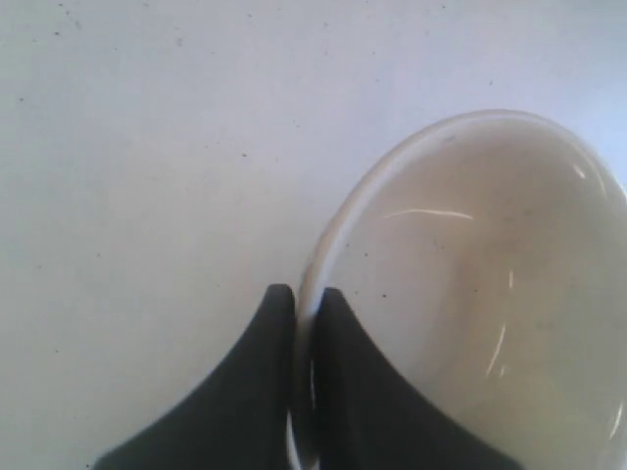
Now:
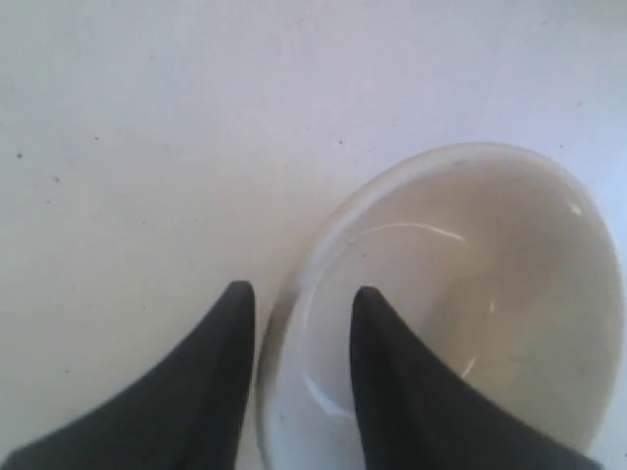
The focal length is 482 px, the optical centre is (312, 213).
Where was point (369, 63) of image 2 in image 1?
[260, 79]
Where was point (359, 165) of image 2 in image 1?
[262, 182]
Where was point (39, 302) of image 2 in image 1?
out of view
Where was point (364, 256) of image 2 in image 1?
[277, 270]
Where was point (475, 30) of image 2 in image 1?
[365, 32]
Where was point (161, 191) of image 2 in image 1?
[56, 236]
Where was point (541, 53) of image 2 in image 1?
[435, 46]
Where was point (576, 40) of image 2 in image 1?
[470, 28]
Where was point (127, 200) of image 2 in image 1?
[22, 250]
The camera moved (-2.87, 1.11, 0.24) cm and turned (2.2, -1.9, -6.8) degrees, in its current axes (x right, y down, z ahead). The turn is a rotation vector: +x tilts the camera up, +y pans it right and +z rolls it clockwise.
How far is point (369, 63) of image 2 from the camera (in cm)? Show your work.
Match in image 1: (260, 79)
Lens distortion: small
Without the rotation = (260, 79) rotated by (-2.2, 1.9, 6.8) degrees = (291, 95)
Shift in x = 291 - 369 = -78 px
Pixels from centre = 291 - 312 = -21 px
Depth = (focal length · move right - pixels from centre · move ahead) / shift = (482 · (-2.87) - (-21) · 0.24) / (-78) = (-1383.34 - (-5.04)) / (-78) = -1378.3 / (-78) = 17.7 cm
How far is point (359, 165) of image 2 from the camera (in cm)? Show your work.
Match in image 1: (262, 182)
Lens distortion: small
Without the rotation = (262, 182) rotated by (-2.2, 1.9, 6.8) degrees = (281, 196)
Shift in x = 281 - 359 = -78 px
Pixels from centre = 281 - 312 = -31 px
Depth = (focal length · move right - pixels from centre · move ahead) / shift = (482 · (-2.87) - (-31) · 0.24) / (-78) = (-1383.34 - (-7.44)) / (-78) = -1375.9 / (-78) = 17.6 cm
